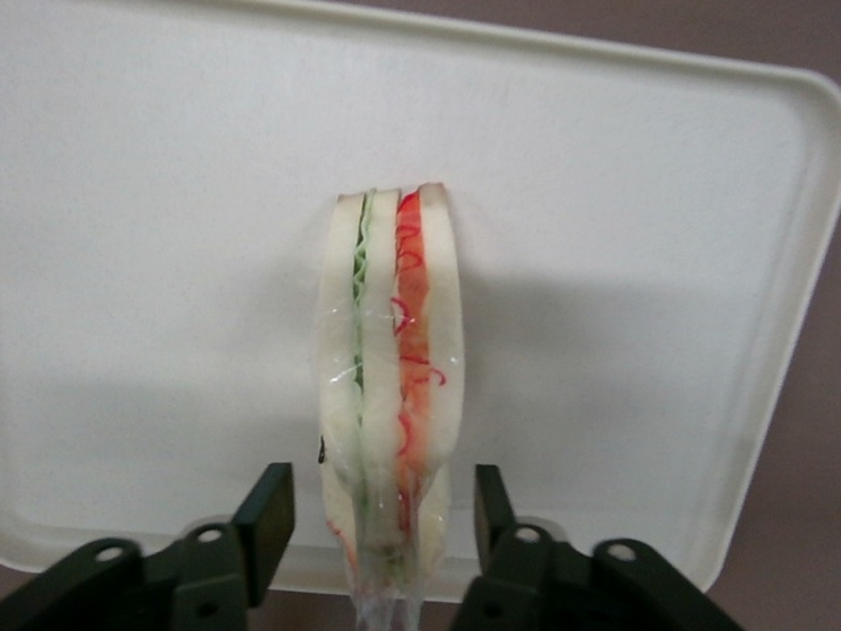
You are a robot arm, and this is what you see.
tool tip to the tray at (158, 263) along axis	0.071 metres
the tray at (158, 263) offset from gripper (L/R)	left 0.104 metres
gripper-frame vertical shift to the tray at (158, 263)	up 0.067 metres
